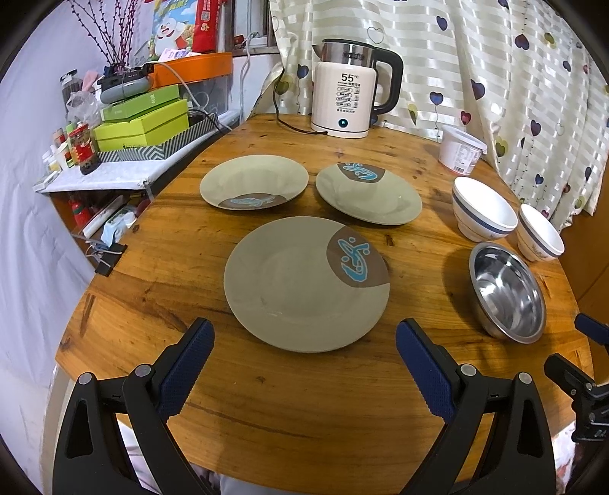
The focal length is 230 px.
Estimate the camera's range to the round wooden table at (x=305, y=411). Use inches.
About 5.6 in.
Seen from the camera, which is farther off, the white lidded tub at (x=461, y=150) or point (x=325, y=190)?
The white lidded tub at (x=461, y=150) is further.
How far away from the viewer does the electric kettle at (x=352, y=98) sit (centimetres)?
The camera is 41.5 cm from the electric kettle at (x=352, y=98).
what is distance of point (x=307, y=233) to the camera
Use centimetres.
Looks like 24.8 cm.
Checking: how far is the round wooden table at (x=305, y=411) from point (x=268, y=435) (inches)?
The distance is about 1.3 in.
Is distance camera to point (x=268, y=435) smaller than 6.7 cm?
no
